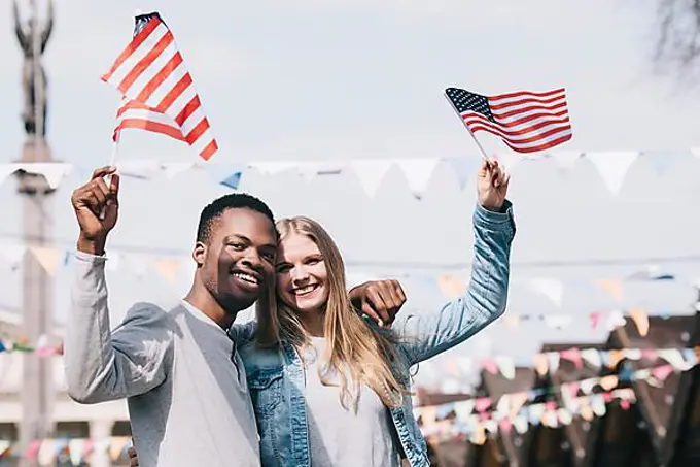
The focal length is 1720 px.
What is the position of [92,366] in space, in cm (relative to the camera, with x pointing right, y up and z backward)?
(-65, -34, -434)

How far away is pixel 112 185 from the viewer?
444 centimetres

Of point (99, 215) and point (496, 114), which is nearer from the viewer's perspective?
point (99, 215)

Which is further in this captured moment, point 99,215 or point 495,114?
point 495,114

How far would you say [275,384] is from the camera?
5121 mm

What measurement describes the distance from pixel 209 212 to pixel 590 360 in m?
11.9

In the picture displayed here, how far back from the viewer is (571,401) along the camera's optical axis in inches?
747

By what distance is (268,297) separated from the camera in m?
5.26

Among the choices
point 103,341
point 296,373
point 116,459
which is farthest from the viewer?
point 116,459

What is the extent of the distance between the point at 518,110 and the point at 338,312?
1.17m

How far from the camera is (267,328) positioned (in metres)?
5.26

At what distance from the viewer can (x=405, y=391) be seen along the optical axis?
17.3 feet

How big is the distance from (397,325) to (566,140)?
3.48ft

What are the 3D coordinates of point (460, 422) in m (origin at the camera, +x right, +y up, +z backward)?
(1.28, -2.18, -19.92)

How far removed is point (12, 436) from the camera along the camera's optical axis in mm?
57656

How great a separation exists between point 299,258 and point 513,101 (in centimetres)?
119

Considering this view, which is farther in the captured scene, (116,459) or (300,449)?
(116,459)

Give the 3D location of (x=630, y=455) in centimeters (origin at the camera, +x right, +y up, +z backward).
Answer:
(368, -291, -2258)

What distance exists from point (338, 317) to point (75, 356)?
1.15 m

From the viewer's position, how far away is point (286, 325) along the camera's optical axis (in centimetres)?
530

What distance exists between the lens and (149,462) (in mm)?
4648

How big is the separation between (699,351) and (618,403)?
447 centimetres

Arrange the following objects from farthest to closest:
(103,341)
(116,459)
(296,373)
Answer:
(116,459), (296,373), (103,341)
